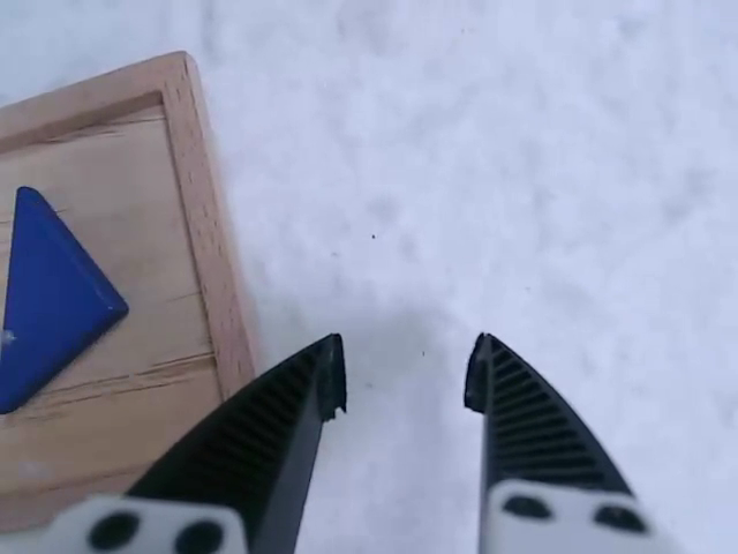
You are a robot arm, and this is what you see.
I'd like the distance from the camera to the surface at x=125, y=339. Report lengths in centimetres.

15.6 centimetres

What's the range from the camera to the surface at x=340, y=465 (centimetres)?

14.7 centimetres

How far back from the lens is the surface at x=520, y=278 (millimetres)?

143 millimetres

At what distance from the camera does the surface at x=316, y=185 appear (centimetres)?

15.2 centimetres

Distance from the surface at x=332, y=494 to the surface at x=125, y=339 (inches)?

3.0 inches

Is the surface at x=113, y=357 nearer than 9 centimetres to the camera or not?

No

